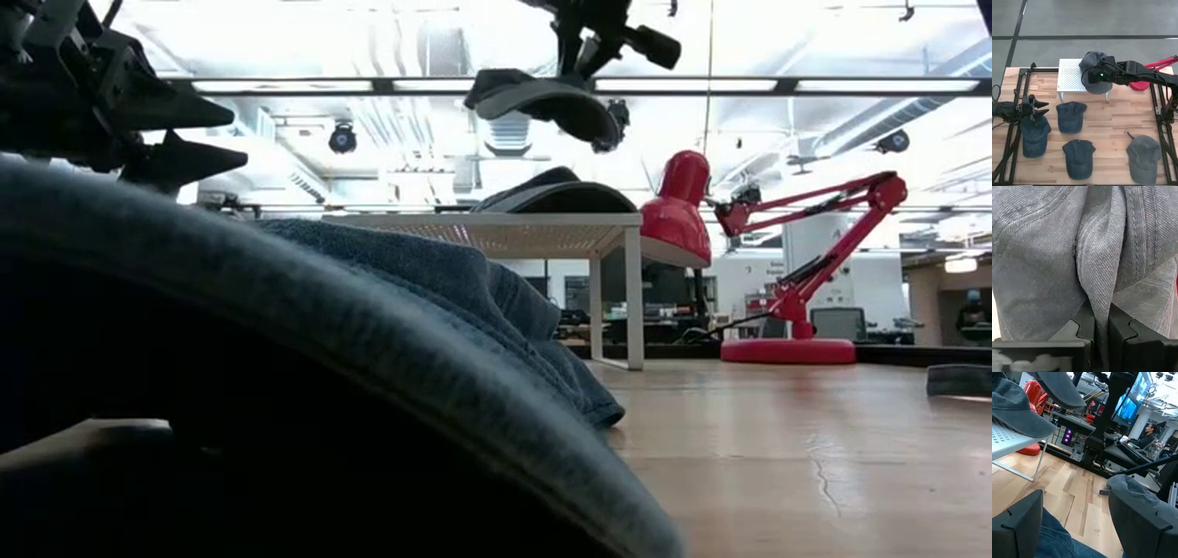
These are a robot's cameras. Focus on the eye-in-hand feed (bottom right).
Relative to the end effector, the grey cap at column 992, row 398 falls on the left.
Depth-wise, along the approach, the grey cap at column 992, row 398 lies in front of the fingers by 0.253 m.
